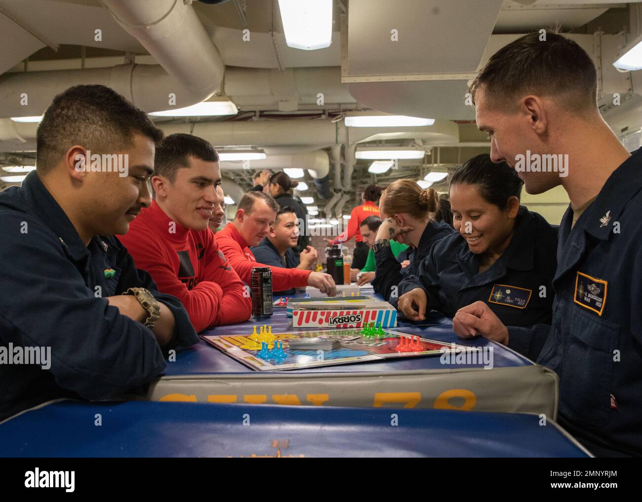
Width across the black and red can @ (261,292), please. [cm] 6 centimetres
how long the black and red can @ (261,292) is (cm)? 15 centimetres
